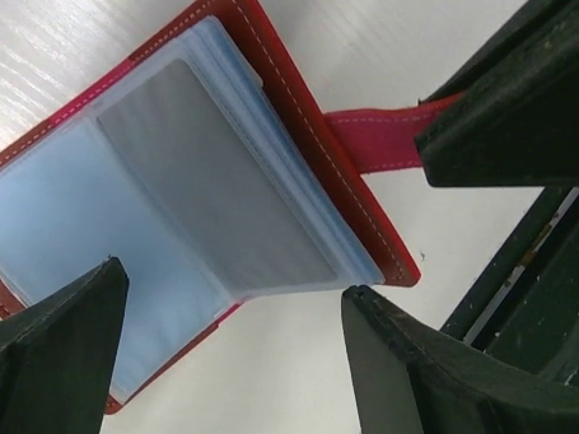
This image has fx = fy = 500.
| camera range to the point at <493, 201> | 251 millimetres |
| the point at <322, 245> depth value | 141 millimetres |
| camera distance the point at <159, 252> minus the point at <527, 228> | -83 millimetres |
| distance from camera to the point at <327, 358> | 232 millimetres |
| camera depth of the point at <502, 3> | 231 millimetres |
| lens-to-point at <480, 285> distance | 261 millimetres |
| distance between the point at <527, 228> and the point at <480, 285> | 39 millimetres |
